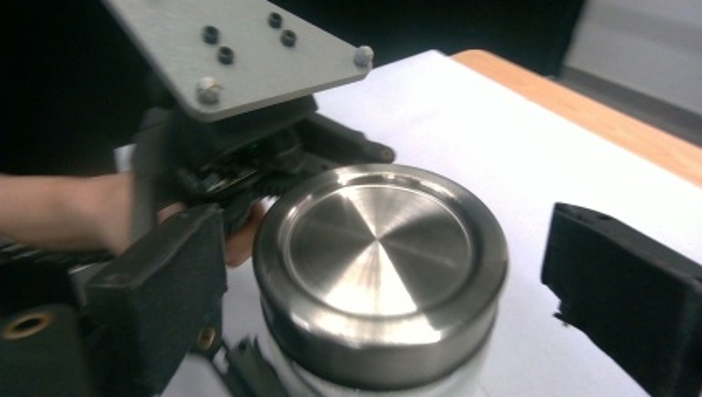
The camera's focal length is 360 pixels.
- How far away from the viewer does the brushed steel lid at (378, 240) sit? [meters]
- About 0.103 meters.
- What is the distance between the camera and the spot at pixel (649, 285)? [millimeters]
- About 64 millimeters.
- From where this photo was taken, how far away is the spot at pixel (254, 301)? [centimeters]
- About 29.3 centimeters.
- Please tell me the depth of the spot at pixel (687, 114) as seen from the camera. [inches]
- About 54.3 inches.
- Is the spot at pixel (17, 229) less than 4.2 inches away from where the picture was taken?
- No.
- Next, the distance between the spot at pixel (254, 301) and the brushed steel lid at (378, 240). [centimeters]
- About 22.1 centimeters.
